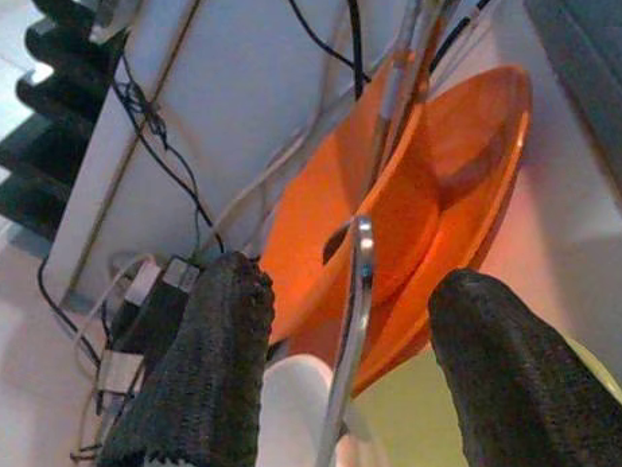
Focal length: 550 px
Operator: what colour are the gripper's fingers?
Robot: dark grey or black
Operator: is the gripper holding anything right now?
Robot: it doesn't look like it's gripping anything, since its fingers are open with a thin metal utensil between them.
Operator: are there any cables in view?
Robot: yes, there are some thin cables running along the left side and the top.
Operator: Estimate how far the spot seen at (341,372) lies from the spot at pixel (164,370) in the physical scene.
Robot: ~6 centimetres
